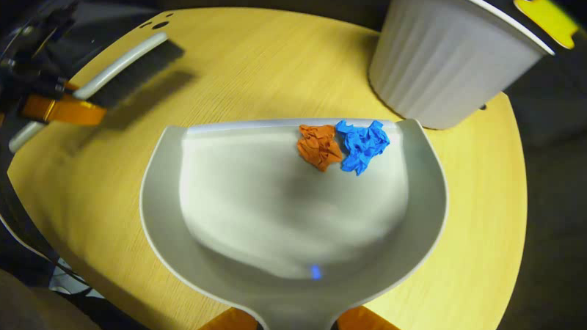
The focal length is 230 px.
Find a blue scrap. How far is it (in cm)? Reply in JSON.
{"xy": [365, 141], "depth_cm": 17.7}
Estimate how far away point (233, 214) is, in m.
0.169
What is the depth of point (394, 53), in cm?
21.9
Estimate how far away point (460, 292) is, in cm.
22.7
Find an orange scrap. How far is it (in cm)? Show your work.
Pixel: (319, 149)
Edges: (298, 152), (336, 141)
Apparent size = sqrt((336 - 298)^2 + (152 - 141)^2) = 40 px
Physical size: about 3.1 cm
Depth = focal length * physical size / apparent size = 230 * 3.1 / 40 = 17.8 cm
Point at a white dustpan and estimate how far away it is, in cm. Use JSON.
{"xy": [290, 239], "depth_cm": 16.3}
